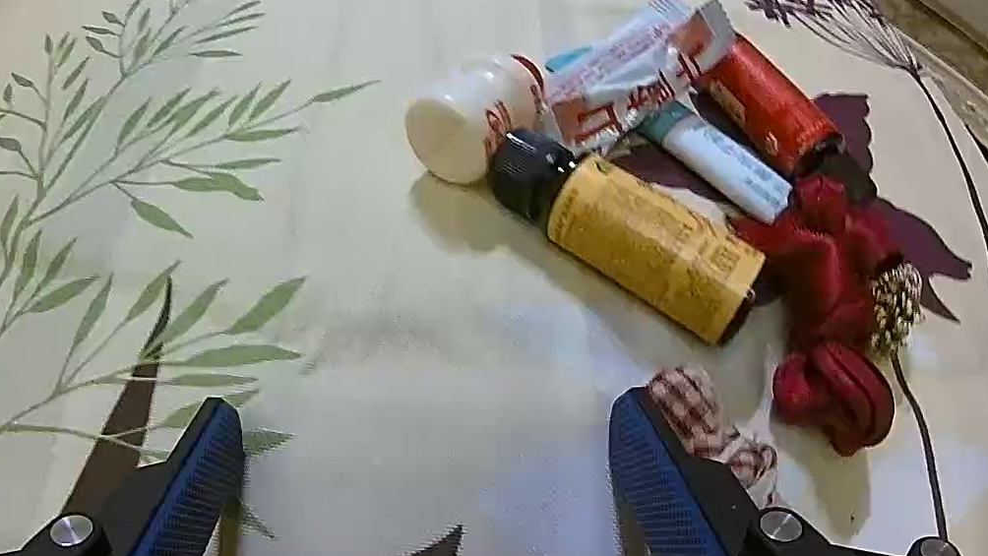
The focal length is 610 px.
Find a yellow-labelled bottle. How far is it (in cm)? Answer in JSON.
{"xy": [632, 232], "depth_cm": 12.6}
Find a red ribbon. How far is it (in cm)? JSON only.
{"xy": [823, 250], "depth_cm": 11.6}
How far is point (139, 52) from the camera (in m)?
0.206
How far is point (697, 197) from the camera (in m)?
0.156
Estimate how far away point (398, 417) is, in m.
0.123
